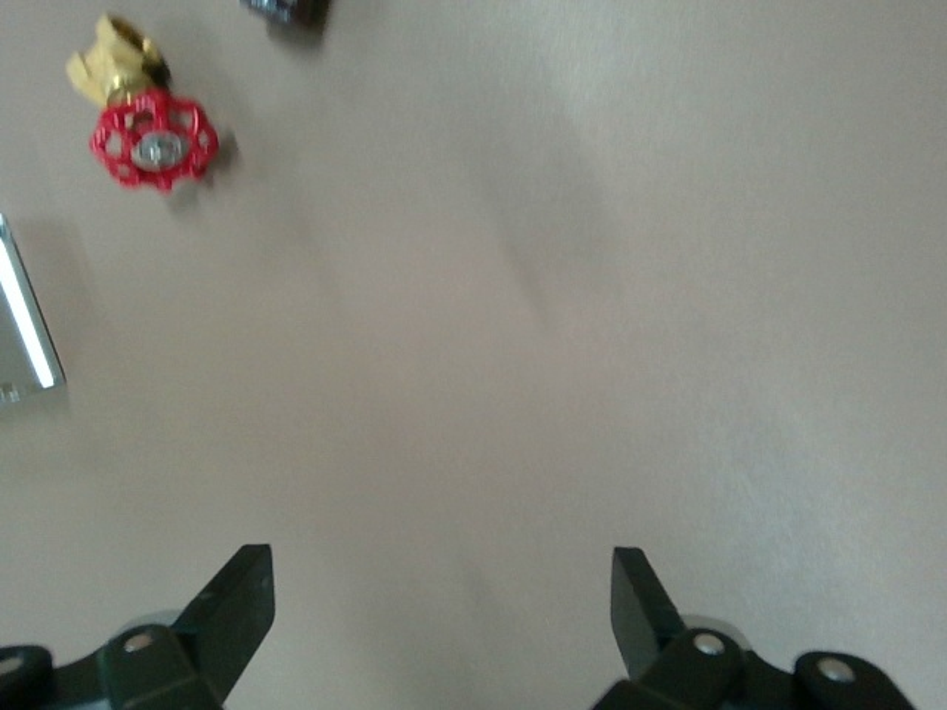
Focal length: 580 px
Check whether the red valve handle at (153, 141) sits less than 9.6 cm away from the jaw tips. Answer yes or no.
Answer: No
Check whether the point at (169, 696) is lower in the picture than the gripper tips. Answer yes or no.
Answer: Yes
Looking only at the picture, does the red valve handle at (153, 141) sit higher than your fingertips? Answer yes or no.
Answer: Yes
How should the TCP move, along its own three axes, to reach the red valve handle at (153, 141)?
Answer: Left: 13.1 cm, up: 15.0 cm, forward: 9.5 cm
